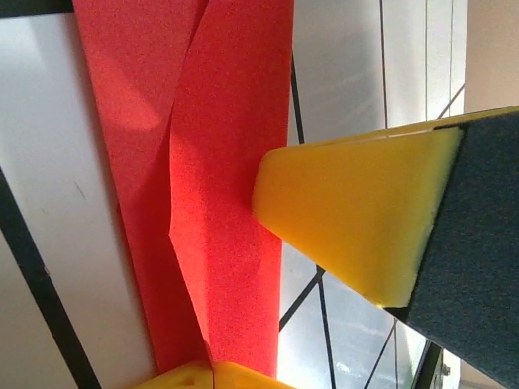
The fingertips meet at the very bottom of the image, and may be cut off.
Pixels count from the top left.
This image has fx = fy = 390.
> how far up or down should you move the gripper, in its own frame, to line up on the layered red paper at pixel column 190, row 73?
Up: 0.067 metres
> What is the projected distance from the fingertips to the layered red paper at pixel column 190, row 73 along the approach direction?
Approximately 0.022 metres
